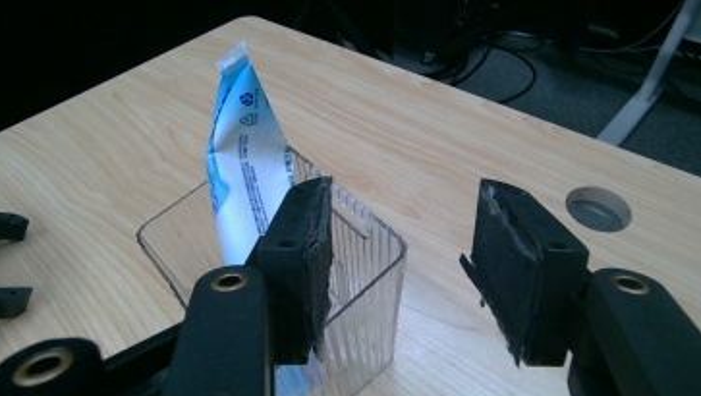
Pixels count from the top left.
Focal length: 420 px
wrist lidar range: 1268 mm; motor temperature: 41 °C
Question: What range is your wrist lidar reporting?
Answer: 1268 mm

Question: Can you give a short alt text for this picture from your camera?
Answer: A black robot gripper reaches over a desk where a blue and white tube stands in a clear plastic holder.

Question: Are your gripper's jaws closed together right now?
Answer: No, there is a wide gap between the jaws.

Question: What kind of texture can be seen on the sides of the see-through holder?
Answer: Its sides have a ribbed texture of parallel lines.

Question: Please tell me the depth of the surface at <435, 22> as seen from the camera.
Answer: 58.3 in

